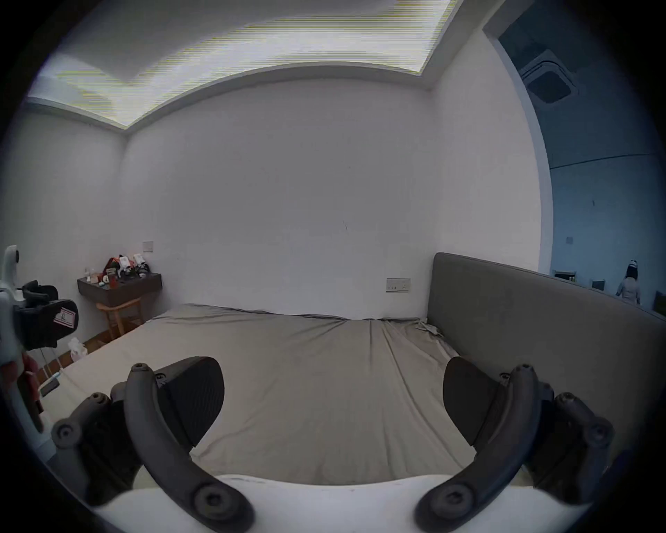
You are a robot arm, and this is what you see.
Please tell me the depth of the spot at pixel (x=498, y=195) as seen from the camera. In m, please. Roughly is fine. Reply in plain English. The estimated depth of the spot at pixel (x=498, y=195) from the camera is 0.67 meters.
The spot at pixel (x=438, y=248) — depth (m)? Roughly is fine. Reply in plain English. From the viewpoint of this photo, the spot at pixel (x=438, y=248) is 1.28 meters away.
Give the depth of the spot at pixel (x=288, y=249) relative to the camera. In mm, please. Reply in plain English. The camera sees the spot at pixel (x=288, y=249) at a depth of 1295 millimeters.
